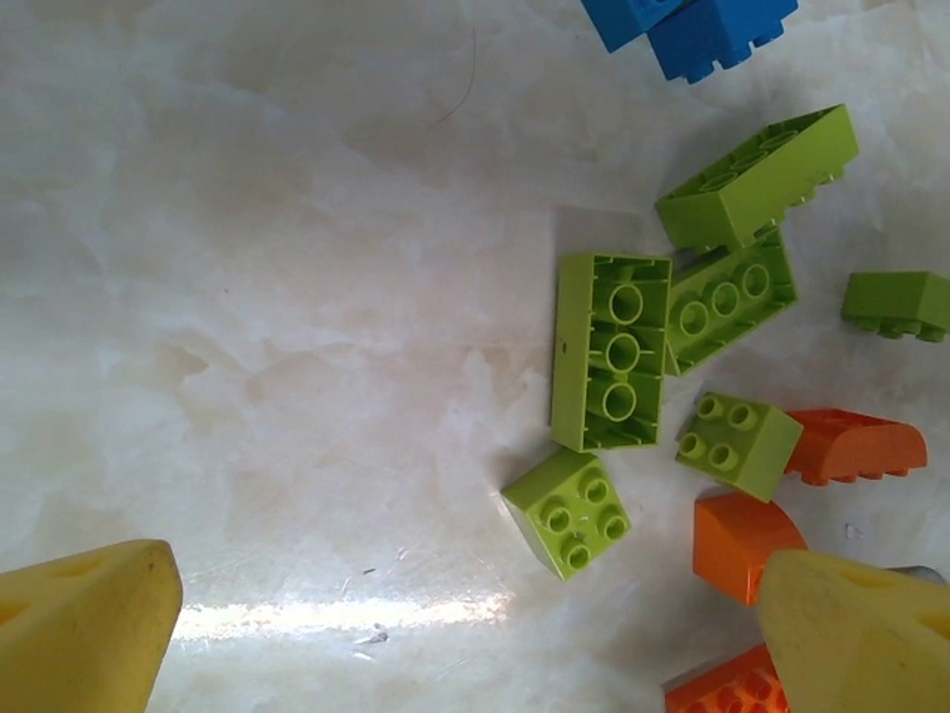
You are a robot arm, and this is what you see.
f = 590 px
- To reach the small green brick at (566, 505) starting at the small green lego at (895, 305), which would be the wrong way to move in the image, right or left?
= right
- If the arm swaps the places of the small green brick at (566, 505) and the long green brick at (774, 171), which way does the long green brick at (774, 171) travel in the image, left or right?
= left
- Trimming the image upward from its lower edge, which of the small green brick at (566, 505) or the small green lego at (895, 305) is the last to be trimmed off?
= the small green lego
